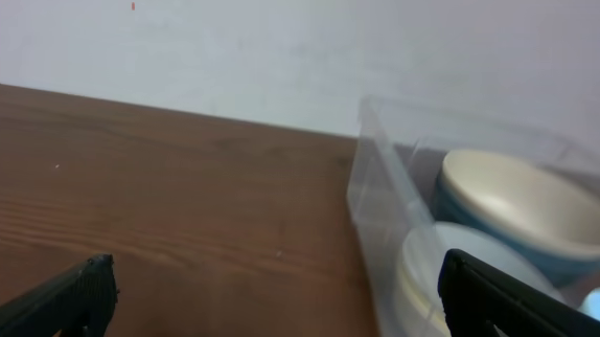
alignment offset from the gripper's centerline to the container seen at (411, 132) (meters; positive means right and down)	0.179, 0.099
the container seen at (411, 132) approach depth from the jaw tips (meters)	0.328
